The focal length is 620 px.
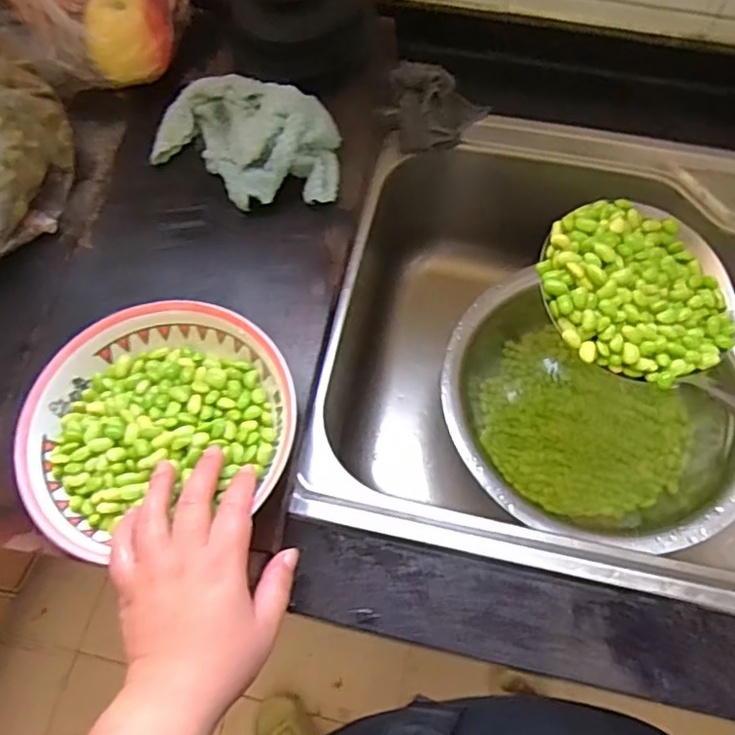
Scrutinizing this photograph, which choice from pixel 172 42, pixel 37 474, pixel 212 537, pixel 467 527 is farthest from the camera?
pixel 172 42

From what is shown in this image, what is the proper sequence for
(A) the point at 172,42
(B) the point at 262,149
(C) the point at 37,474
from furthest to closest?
1. (A) the point at 172,42
2. (B) the point at 262,149
3. (C) the point at 37,474

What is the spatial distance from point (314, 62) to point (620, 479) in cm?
51.5

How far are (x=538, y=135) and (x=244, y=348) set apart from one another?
1.274 feet

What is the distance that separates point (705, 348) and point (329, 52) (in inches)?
17.22

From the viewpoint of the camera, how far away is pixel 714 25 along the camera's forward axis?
60.8 centimetres

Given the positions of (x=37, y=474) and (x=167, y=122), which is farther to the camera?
(x=167, y=122)

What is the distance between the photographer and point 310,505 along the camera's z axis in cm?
47.1

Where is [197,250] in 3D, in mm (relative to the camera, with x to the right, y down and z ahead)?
(-147, -101, 541)

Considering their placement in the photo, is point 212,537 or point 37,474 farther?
point 37,474

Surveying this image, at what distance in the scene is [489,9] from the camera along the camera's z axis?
25.23 inches

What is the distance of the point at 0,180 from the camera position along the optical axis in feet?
1.642

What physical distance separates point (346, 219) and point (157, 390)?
223mm

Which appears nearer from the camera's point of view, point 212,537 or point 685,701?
point 212,537

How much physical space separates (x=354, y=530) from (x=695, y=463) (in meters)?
0.382

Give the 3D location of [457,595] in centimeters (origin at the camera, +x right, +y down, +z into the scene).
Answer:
(6.4, 16.3, 44.7)

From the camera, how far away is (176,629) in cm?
33.5

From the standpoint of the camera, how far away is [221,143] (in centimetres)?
56.4

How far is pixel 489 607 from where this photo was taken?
1.454ft

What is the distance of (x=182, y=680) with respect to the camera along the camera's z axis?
1.066 ft

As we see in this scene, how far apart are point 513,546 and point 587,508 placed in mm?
191

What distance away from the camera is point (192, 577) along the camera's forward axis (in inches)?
13.64

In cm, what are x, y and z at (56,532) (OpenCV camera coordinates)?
(-19.1, 10.1, 38.3)
